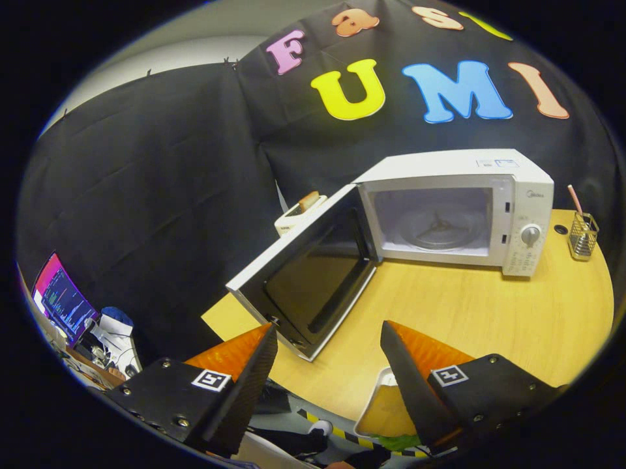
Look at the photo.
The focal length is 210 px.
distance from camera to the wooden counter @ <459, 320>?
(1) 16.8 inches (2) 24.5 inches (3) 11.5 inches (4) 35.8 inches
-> 3
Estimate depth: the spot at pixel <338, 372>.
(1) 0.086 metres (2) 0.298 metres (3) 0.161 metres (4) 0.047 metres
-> 2
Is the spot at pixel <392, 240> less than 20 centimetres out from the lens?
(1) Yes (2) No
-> 2
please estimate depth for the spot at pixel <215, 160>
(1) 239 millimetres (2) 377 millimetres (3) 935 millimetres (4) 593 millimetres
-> 3
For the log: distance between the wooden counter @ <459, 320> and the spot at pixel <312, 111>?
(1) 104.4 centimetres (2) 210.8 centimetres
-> 1
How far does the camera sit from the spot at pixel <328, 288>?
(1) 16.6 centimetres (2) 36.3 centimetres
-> 2
